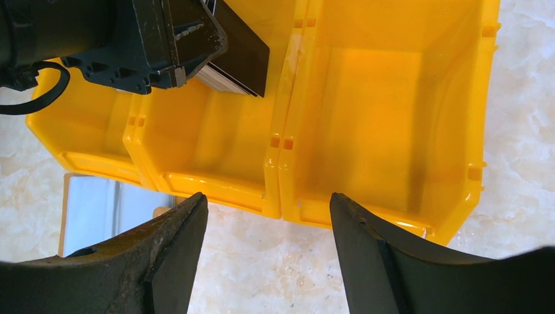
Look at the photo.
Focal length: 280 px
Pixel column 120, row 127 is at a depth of 12.7 inches.
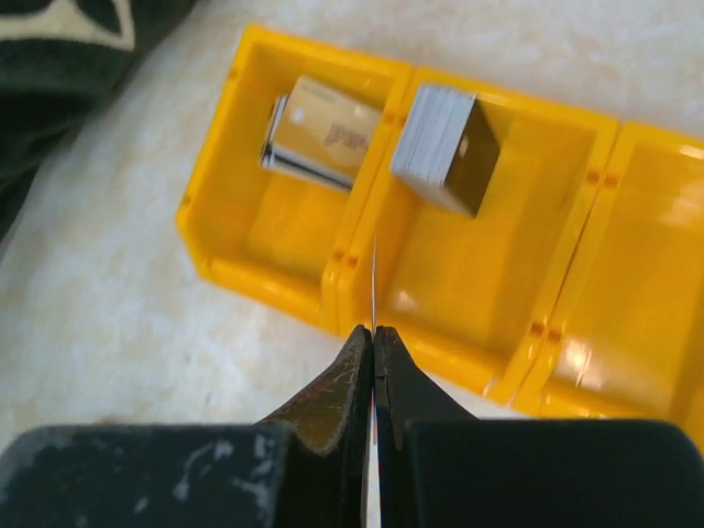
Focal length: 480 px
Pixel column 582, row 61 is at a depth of 12.7 inches.
